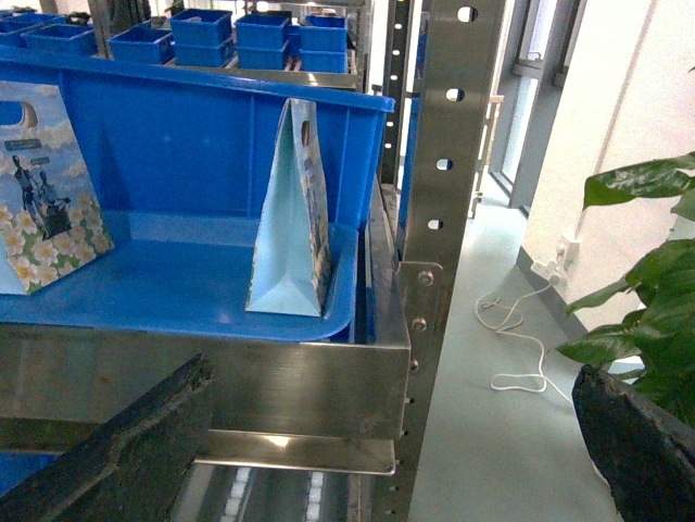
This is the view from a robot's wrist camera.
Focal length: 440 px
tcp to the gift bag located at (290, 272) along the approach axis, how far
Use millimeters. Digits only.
204
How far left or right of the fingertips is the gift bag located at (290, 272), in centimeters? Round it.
6 to the left
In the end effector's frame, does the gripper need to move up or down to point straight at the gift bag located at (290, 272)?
down
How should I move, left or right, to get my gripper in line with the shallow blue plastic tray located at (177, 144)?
left
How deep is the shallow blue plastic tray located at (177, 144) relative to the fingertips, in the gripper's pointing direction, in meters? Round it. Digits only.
0.39
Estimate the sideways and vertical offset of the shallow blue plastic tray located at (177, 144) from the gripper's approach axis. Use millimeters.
206 to the left; 45 down
